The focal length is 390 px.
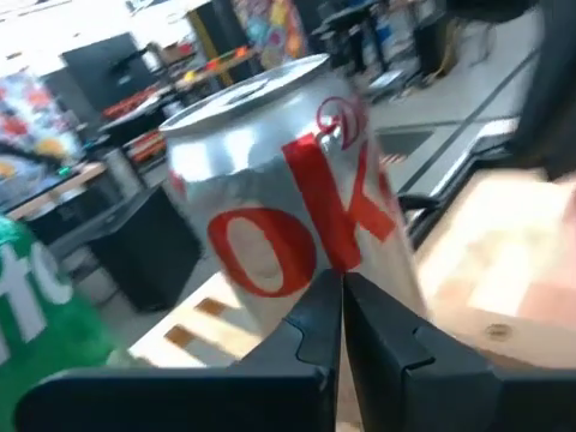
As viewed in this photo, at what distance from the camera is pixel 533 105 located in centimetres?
10.0

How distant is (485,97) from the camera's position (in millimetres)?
3136

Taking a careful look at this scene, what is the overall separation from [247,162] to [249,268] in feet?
0.11

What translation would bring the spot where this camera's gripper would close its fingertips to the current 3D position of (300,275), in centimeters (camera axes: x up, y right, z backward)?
(0.3, -1.1, -0.5)

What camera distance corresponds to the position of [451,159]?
249.5cm

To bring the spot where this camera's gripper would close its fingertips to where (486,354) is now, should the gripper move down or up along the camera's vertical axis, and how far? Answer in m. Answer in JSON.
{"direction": "down", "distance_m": 0.035}

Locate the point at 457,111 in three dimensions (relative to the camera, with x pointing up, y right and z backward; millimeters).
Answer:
(867, 1405, -3148)

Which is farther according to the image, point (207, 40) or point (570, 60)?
point (207, 40)

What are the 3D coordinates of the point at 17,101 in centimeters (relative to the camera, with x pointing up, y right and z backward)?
(102.3, -241.5, -356.3)

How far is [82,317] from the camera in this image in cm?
17.0

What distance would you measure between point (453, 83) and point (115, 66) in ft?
9.96

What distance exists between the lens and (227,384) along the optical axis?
0.113 feet

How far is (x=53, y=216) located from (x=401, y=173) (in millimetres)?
2279

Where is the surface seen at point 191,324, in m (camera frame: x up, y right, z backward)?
(-0.069, -0.061, -0.249)

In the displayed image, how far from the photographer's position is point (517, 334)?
0.15 meters

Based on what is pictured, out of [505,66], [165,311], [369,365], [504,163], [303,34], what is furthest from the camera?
[303,34]

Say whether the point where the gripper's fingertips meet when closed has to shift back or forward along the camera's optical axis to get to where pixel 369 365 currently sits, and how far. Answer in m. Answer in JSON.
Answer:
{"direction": "back", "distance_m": 0.033}

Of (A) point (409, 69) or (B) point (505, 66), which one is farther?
(A) point (409, 69)

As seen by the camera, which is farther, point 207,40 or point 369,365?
point 207,40

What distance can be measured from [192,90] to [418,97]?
226.7 cm

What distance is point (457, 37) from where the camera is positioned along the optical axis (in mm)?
4195

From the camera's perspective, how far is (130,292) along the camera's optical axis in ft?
7.35

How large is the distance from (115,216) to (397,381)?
2488 mm

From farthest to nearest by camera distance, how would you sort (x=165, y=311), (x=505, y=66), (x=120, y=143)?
(x=505, y=66)
(x=120, y=143)
(x=165, y=311)

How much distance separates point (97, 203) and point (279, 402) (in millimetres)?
2925

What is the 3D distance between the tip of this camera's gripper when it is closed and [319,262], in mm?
9

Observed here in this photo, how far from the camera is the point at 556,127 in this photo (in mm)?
97
